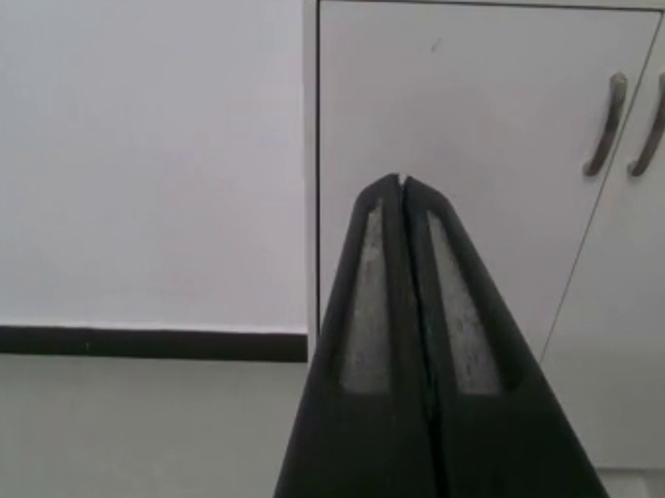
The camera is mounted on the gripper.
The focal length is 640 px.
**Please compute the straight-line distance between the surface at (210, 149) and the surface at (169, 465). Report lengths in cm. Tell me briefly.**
Straight line: 46.1 cm.

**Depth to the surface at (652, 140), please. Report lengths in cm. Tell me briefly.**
Close to 46.7 cm.

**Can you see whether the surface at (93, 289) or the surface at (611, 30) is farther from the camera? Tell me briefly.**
That's the surface at (93, 289).

